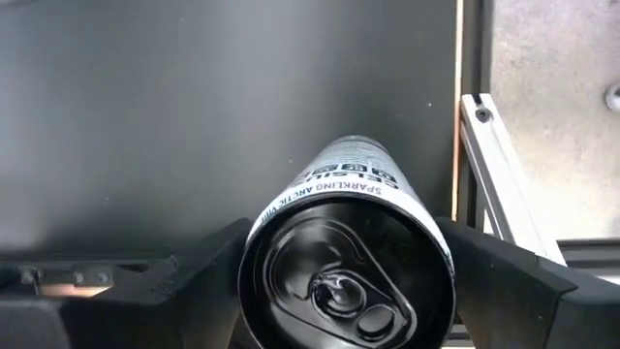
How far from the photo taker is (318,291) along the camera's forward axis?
3.57 inches

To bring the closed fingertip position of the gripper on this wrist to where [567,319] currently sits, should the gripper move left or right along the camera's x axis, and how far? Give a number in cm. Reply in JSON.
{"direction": "right", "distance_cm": 3.6}

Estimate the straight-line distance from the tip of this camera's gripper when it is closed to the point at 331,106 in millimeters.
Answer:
137

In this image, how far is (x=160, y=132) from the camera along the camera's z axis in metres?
0.240

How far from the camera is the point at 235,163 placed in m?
0.240

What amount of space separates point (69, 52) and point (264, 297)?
252 mm

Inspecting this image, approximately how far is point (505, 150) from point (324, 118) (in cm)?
11.9

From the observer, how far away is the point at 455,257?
89mm

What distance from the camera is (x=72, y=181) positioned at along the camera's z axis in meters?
0.255

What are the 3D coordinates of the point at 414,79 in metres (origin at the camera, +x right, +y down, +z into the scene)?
(0.071, -0.068, 0.219)

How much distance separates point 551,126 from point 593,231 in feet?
1.235

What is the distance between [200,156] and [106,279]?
0.119 metres

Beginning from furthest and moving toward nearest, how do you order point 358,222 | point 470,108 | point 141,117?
point 141,117 > point 470,108 > point 358,222

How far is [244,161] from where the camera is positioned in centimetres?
23.9

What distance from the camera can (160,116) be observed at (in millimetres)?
238

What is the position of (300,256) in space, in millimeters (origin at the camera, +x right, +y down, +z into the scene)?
(-4, 23, 92)

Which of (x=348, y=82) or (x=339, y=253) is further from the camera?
(x=348, y=82)

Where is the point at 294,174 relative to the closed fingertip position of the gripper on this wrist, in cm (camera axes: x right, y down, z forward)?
(-2.4, -2.2, 12.9)

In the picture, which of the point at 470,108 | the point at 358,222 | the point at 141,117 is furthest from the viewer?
the point at 141,117

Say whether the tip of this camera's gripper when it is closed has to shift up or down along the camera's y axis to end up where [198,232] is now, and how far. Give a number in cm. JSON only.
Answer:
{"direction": "down", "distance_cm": 2.5}

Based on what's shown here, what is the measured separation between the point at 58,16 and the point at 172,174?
0.458 feet

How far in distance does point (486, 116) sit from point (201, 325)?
209 millimetres

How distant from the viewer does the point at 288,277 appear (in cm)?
9.4

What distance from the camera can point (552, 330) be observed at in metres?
0.059

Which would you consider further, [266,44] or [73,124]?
[73,124]

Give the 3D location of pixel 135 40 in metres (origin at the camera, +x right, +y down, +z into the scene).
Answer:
(-0.130, -0.100, 0.227)

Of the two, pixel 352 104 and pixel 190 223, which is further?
pixel 190 223
